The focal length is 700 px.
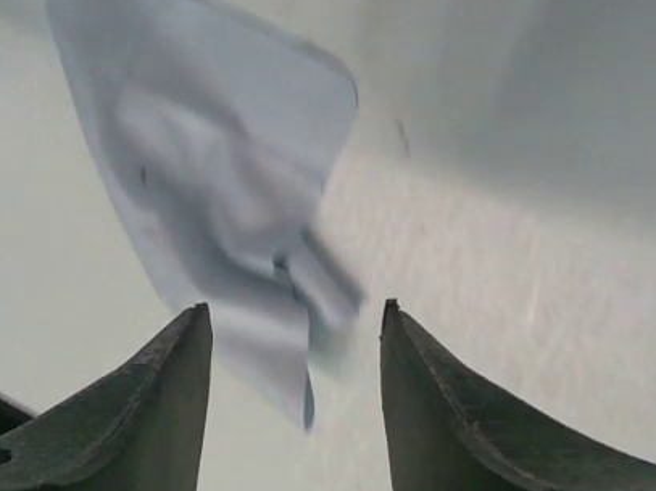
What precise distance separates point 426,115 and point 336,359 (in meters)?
0.082

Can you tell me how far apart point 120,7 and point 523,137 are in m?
0.114

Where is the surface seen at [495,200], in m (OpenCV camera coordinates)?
(0.042, -0.011, 0.176)

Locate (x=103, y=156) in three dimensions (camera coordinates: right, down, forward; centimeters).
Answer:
(-6.9, -2.7, 21.3)

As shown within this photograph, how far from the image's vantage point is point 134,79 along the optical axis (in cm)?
19.8

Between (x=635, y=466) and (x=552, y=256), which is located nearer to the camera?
(x=635, y=466)

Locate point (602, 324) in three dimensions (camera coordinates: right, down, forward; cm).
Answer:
(7.0, 2.0, 18.0)

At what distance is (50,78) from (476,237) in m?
0.135

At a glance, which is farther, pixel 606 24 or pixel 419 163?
pixel 419 163

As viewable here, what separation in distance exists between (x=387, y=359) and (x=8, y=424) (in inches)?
8.73

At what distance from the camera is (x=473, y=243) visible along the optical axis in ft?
0.602

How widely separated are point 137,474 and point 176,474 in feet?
0.082

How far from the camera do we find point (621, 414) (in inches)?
7.45

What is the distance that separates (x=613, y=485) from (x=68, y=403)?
6.8cm

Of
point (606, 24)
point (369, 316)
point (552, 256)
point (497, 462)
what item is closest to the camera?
point (497, 462)

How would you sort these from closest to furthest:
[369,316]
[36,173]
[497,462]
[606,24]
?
[497,462], [606,24], [369,316], [36,173]

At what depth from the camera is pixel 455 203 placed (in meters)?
0.181

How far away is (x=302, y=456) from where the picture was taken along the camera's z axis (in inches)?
9.32

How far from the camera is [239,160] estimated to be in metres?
0.197

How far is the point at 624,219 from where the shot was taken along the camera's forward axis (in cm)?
16.8

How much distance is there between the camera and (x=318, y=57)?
17.7cm

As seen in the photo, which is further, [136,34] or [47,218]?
[47,218]

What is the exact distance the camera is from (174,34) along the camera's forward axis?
0.188 meters
